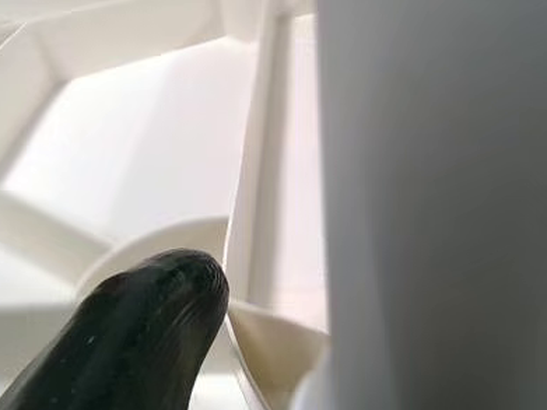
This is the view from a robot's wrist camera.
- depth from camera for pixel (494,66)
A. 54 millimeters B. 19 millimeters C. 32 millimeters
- A.
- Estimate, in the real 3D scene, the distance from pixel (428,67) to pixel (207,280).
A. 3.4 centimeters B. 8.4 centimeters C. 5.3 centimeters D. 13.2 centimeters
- C.
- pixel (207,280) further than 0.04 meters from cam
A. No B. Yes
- B.
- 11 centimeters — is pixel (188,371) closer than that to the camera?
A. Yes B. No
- A.
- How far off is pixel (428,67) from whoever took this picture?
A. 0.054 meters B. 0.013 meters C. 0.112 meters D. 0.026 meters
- A.
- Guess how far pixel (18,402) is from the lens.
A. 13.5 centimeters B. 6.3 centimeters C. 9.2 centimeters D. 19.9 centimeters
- B.
